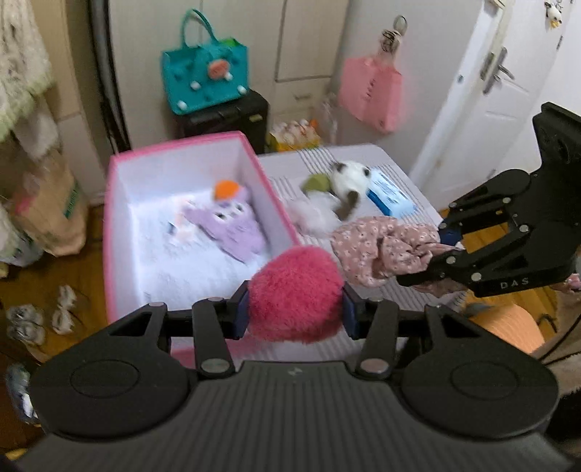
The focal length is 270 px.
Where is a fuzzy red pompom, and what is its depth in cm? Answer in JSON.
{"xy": [295, 294], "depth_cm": 12.5}
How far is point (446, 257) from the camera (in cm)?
17.1
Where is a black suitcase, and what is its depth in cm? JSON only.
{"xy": [247, 113], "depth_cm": 91.0}
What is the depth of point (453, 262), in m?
0.164
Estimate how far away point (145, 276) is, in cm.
32.4
